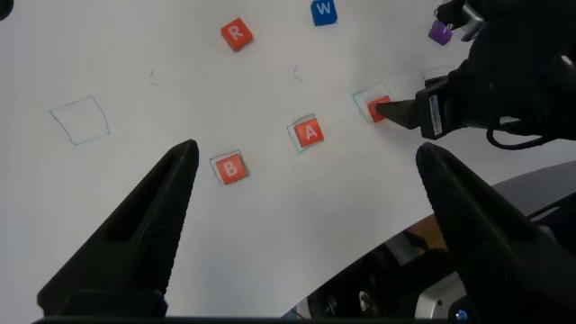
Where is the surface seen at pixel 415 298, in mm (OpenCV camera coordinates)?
(191, 198, 416)

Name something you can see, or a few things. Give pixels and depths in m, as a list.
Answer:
- purple block (440, 32): 0.436 m

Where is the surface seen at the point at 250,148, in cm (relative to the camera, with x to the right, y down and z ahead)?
(-4.2, -1.7, 38.1)

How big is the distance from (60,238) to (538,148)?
2.318ft

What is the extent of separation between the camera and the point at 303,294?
0.38 m

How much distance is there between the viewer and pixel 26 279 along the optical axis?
32.1 centimetres

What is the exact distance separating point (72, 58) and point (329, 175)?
0.35 m

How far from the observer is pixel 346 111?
412mm

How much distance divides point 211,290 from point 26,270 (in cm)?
20.5

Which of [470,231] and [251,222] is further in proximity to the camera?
[251,222]

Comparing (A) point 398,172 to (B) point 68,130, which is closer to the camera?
(B) point 68,130

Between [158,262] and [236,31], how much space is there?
34.1 centimetres

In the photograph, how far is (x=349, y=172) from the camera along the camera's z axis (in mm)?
407

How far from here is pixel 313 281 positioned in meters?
0.38

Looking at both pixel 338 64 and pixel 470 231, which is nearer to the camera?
pixel 470 231

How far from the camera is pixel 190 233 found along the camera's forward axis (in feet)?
1.18

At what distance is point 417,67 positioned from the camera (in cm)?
44.1

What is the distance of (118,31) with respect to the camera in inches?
14.08
